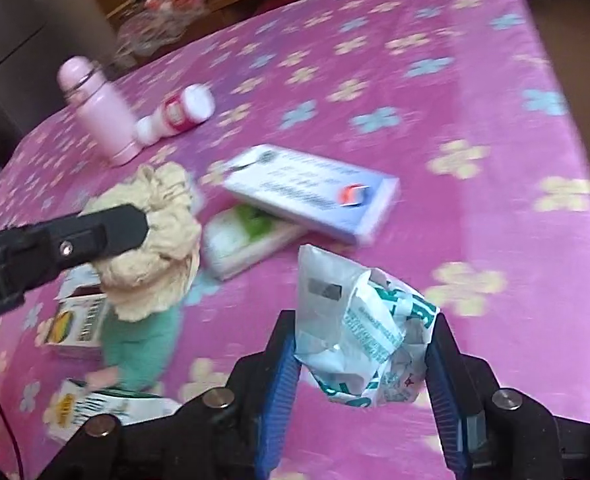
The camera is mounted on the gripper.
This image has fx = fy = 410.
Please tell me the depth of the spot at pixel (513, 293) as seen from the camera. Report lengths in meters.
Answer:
Close to 0.193m.
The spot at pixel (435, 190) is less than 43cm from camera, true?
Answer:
Yes
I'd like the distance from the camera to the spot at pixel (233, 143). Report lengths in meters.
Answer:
It's about 0.425m away.
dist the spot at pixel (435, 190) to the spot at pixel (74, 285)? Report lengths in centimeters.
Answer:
About 33.9cm apart.
